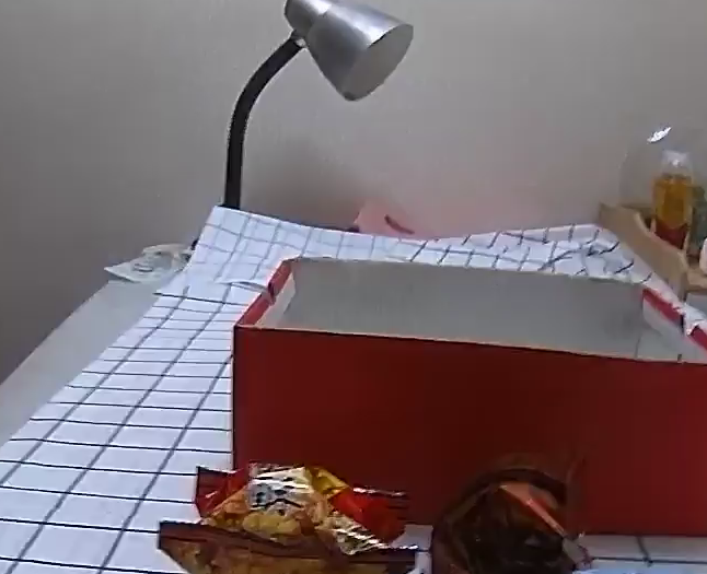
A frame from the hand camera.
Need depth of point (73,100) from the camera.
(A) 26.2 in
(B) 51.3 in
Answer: B
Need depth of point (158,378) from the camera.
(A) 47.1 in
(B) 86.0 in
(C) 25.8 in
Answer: C
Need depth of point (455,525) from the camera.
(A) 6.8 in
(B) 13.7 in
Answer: B
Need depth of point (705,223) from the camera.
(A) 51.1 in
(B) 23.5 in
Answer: A
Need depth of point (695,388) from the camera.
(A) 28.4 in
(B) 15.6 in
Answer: B
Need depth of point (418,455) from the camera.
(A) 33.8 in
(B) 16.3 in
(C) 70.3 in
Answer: B
